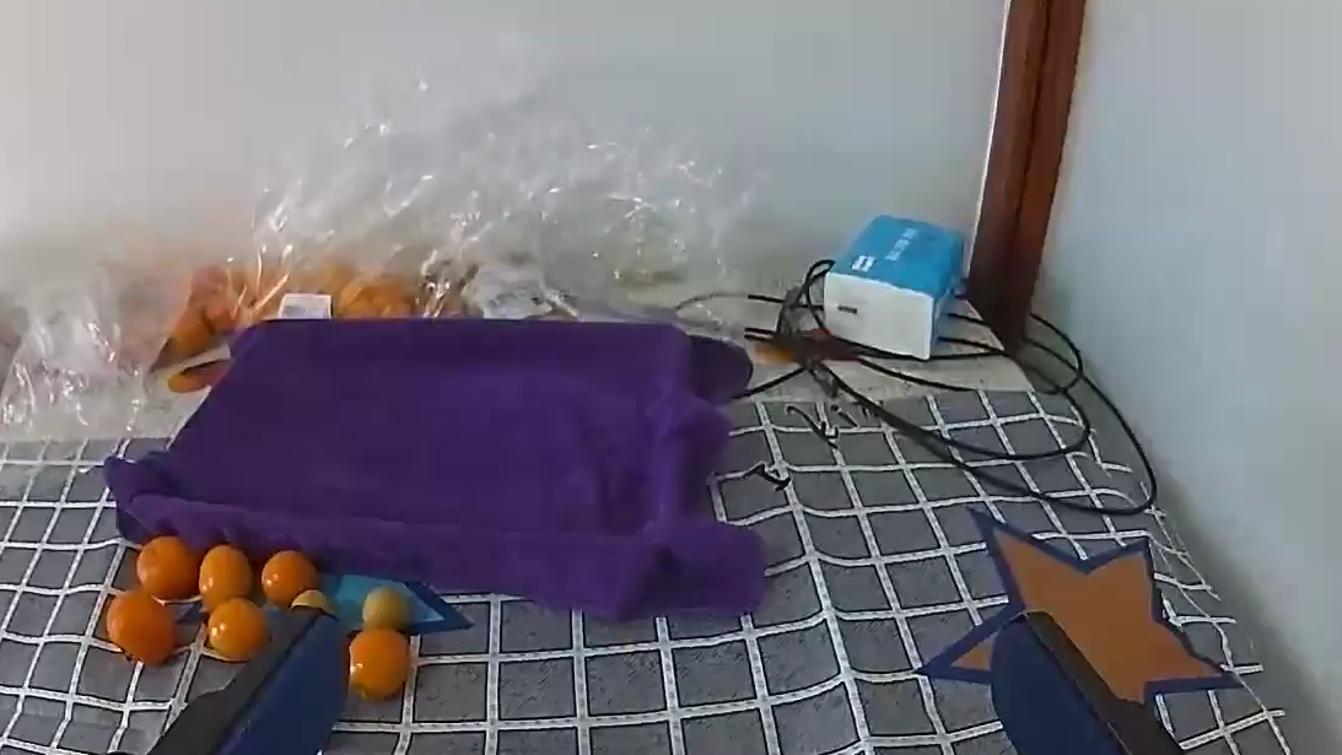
Operator: Regardless of apparent size in the photo, which is smaller, the blue-white box @ (890, 290) or the purple towel @ (543, 462)?
Robot: the blue-white box
Operator: In this photo, which way must the purple towel @ (543, 462) travel vertically to reach the orange @ (140, 627): up or down?
Robot: down
Operator: From the viewpoint of the camera, is the purple towel @ (543, 462) to the right or left of the blue-white box @ (890, 290)?
Robot: left
Operator: With the orange @ (140, 627) as the reference, is the purple towel @ (543, 462) to its left or right in the image?
Robot: right
Operator: Ignoring horizontal offset, is the blue-white box @ (890, 290) down or up from the orange @ (140, 627) in the frame?
Robot: up
